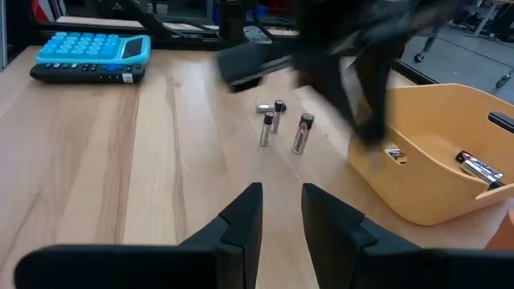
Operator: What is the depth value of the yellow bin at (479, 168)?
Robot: 30.8 centimeters.
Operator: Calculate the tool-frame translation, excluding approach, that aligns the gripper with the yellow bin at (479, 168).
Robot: Right by 25.4 centimeters, down by 7.8 centimeters.
